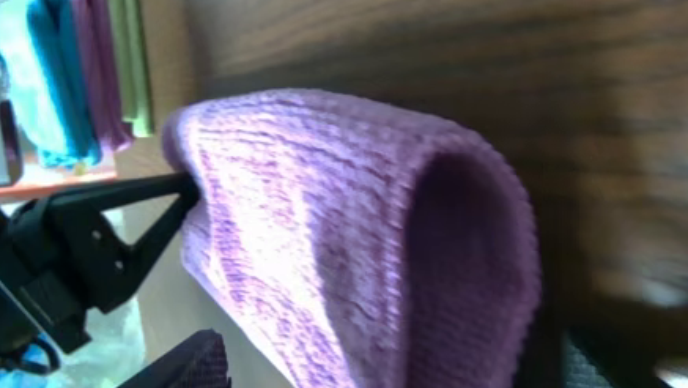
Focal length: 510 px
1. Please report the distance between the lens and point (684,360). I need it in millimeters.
75 mm
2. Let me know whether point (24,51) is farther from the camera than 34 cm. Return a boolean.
true
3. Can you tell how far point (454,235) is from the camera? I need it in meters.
0.098 m
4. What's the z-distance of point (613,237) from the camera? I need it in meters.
0.083 m
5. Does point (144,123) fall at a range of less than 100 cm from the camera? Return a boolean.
true
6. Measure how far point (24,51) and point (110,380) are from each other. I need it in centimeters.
95.0 cm
